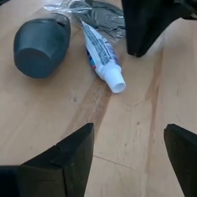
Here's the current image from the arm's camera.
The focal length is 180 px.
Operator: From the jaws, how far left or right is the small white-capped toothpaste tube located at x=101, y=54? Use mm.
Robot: Left by 20 millimeters.
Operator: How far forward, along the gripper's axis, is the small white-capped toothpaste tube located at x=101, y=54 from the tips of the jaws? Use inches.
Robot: 3.6 inches.
